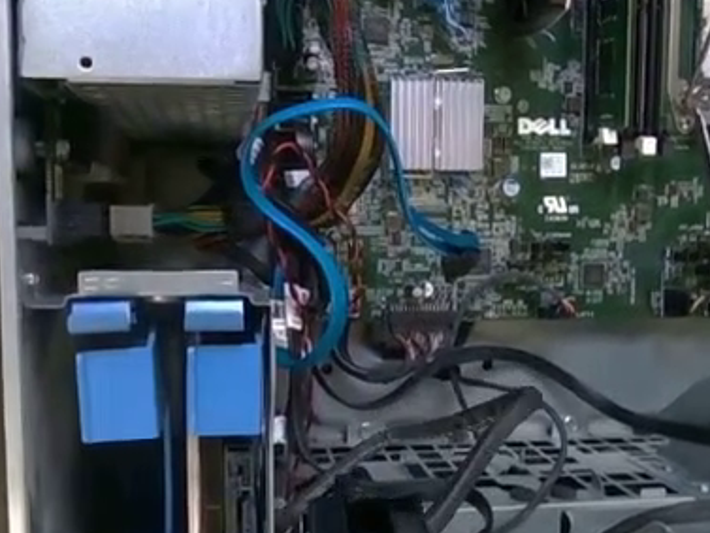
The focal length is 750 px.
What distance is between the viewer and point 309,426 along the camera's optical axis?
355mm

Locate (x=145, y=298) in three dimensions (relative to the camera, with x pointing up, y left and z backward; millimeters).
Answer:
(-9, 59, -205)

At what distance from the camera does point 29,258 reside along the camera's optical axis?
198 millimetres

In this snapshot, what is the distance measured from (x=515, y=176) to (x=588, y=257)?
5.5 cm

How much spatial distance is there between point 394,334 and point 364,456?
58mm

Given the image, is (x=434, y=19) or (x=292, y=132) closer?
(x=292, y=132)

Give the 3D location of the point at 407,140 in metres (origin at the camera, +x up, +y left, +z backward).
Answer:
(0.057, -0.024, -0.346)

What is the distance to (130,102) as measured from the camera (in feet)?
0.733

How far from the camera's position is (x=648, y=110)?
361mm

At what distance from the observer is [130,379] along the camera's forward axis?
0.667ft

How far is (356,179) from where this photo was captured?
29.0 centimetres

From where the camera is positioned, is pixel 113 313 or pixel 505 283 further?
pixel 505 283

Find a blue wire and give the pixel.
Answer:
[304,236]

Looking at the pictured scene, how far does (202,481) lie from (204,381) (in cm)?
3.2

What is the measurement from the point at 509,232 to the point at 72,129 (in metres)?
0.215

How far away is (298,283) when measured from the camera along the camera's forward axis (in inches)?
11.52

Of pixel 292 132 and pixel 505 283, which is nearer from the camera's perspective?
pixel 292 132

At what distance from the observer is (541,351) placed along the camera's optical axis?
15.13 inches
